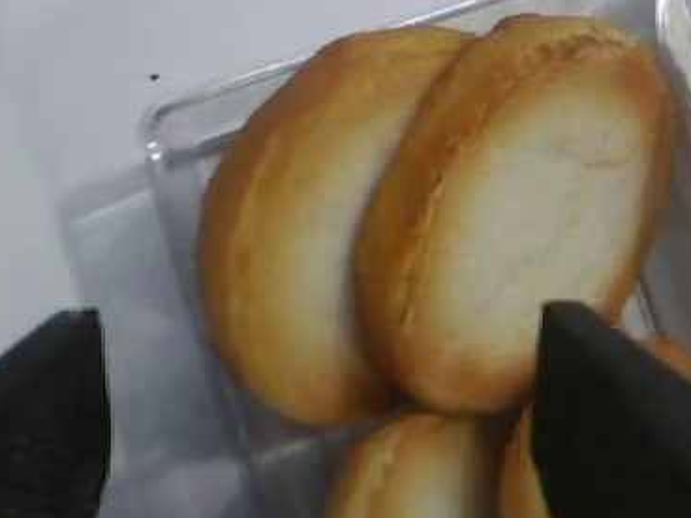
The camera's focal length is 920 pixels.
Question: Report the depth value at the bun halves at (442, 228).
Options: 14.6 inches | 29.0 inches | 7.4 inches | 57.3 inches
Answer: 7.4 inches

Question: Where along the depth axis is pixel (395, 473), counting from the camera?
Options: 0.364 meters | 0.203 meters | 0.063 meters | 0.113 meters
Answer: 0.203 meters

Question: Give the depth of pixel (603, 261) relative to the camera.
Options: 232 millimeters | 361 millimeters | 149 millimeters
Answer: 232 millimeters

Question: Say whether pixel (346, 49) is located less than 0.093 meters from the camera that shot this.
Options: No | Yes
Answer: No

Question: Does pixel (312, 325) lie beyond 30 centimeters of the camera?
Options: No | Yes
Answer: No

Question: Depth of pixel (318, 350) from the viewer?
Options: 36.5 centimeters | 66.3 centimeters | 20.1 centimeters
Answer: 20.1 centimeters

